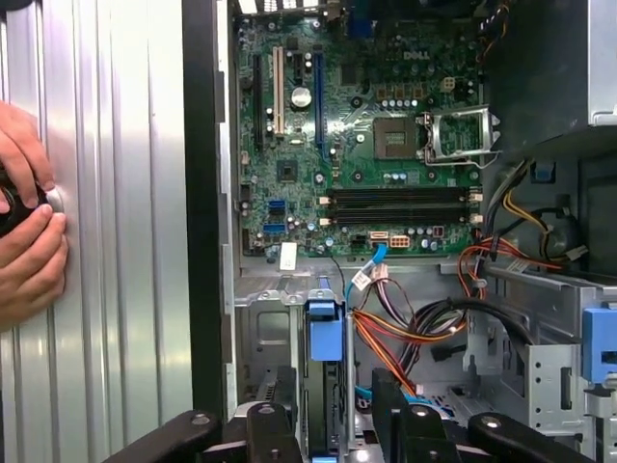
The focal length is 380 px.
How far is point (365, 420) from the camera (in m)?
0.345
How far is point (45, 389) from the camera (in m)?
0.412
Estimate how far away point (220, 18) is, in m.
0.235
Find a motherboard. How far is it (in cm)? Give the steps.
Pixel: (339, 94)
Endpoints: (361, 25), (361, 255)
Apparent size = 255 - 25 = 230 px
True size ≈ 23.2 cm
Distance from the camera = focal length · true size / apparent size = 380 · 23.2 / 230 = 38.3 cm
